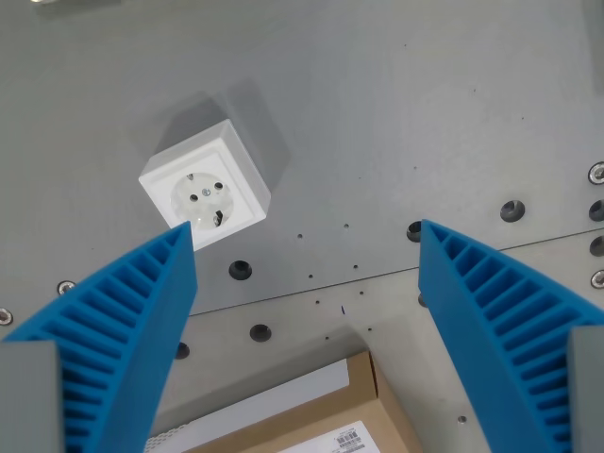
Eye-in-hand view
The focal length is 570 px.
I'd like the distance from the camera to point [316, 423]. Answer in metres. 0.432 meters
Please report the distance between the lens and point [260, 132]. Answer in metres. 0.399 meters
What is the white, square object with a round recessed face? An electrical socket.
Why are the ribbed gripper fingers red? They are blue, not red.
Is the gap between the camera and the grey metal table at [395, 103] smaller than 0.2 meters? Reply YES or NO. NO
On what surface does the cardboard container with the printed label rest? On the grey table.
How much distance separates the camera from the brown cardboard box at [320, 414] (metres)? 0.436 meters
